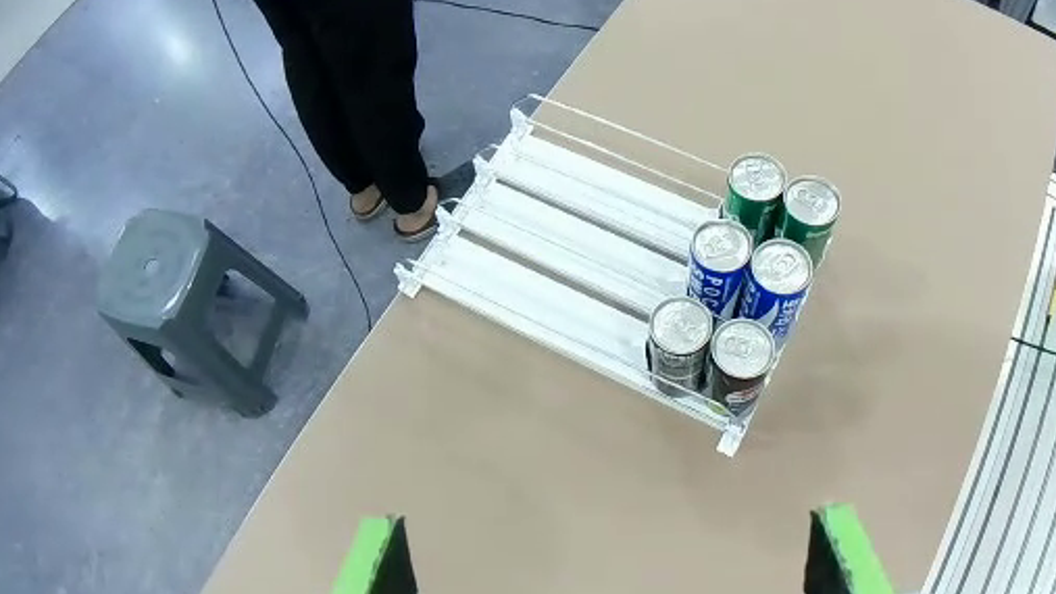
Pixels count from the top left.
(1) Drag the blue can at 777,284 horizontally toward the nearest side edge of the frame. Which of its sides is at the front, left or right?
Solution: Right.
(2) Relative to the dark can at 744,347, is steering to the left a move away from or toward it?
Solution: Away from.
